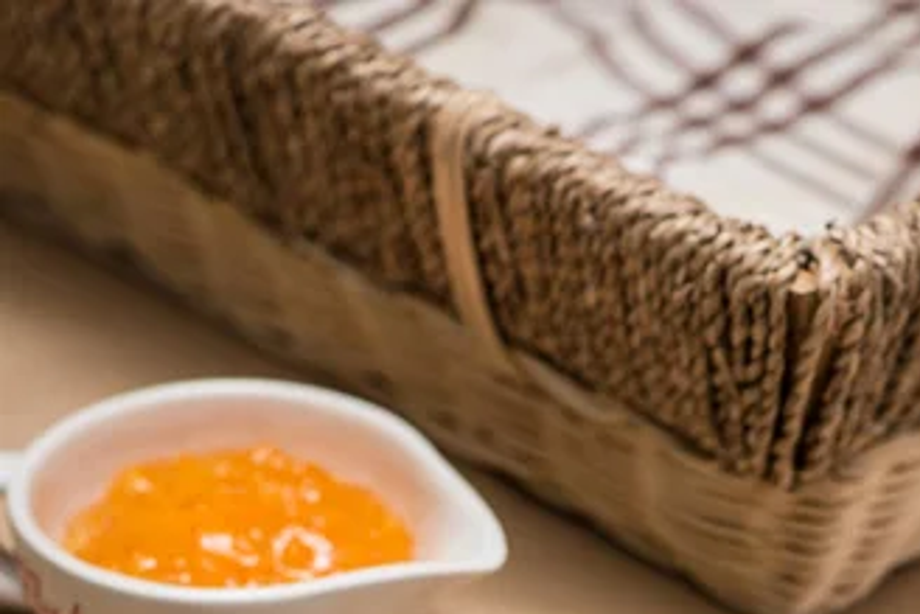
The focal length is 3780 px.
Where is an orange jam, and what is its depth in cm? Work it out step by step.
Pixel: (237, 522)
Opposite edges: (71, 520), (408, 528)
Size in pixels = √((408 − 71)² + (528 − 520)²) = 337 px
True size ≈ 6.9 cm
Distance = focal length × true size ÷ size in pixels = 3780 × 6.9 ÷ 337 = 77.4 cm
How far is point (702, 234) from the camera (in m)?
0.75
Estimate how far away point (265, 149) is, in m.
0.84
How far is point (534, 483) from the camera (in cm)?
85.5
